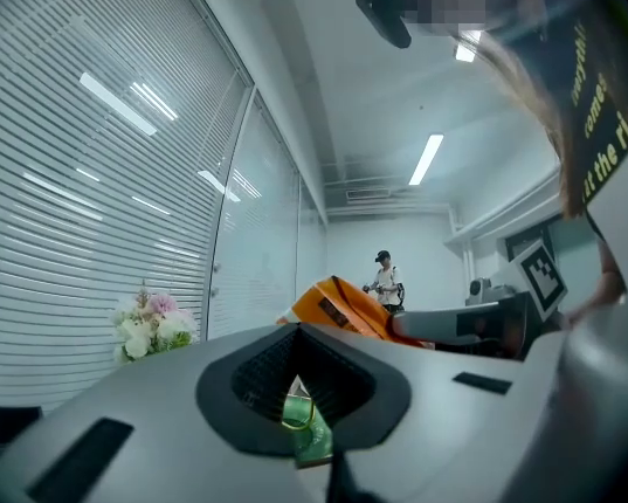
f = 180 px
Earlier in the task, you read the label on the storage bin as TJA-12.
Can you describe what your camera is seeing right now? A wide-angle view across a pale tabletop shows a dark gripper, an orange item, a bunch of flowers by slatted blinds, and a person in a cap standing at the back of a white room.
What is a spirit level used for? It is used to check whether a surface is perfectly horizontal or vertical.
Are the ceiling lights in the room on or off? They are on.
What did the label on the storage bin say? TJA-12
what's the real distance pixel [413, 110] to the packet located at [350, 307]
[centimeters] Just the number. 289
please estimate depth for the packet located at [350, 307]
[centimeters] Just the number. 17
